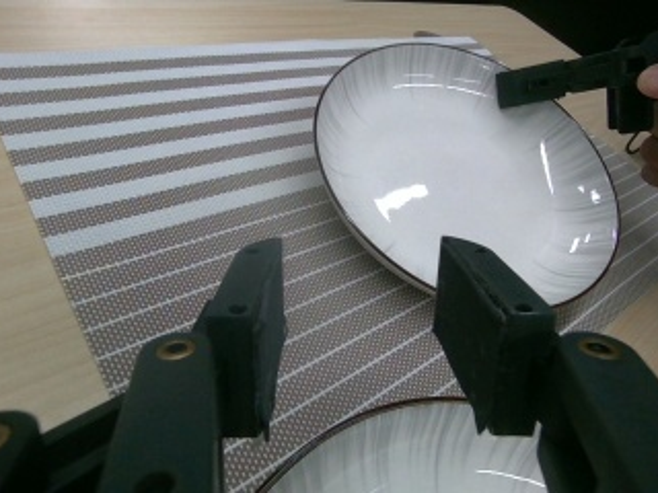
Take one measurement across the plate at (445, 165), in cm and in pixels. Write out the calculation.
Actual size ≈ 17.9 cm
Edge pixels: (329, 85), (598, 274)
Size in pixels = √((598 − 329)² + (274 − 85)²) = 329 px
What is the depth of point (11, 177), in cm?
20.0
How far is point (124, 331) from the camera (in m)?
0.17
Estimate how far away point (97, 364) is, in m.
0.16
